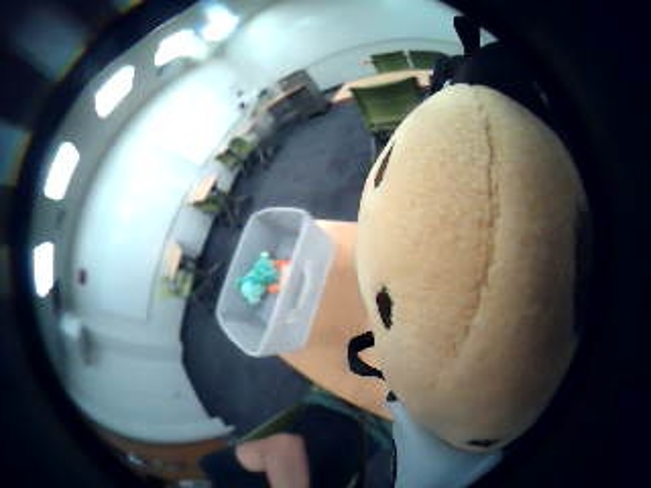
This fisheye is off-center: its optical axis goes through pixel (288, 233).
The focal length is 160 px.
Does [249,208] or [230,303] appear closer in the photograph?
[230,303]

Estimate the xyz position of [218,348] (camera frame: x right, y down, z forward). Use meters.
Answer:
(-0.753, 1.237, 1.348)

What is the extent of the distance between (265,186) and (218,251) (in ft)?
3.433

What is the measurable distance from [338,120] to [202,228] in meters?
2.475

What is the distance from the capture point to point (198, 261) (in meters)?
2.209

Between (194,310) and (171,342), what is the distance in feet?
2.723

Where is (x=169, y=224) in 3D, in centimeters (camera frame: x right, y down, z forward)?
(-169.8, -12.6, 190.3)

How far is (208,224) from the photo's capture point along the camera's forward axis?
2309 millimetres

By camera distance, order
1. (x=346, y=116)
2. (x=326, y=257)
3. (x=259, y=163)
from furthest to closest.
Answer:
(x=259, y=163), (x=346, y=116), (x=326, y=257)

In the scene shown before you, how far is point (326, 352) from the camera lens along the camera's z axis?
32.2 cm

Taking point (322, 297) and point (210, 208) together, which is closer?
point (322, 297)

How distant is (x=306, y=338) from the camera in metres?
0.356

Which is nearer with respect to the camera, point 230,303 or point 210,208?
point 230,303

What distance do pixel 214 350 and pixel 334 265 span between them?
1.816 metres

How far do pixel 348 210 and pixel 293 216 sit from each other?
91.1 cm

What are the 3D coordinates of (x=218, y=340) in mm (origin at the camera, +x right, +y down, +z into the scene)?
(-755, 1153, 1388)

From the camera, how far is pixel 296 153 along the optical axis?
1886 mm

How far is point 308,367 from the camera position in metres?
0.327

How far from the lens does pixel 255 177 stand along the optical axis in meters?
2.179

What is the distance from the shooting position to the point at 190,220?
2.107m

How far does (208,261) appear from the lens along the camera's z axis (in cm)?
201.2

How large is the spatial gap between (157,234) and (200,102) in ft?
7.431

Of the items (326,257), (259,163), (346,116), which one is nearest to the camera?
(326,257)
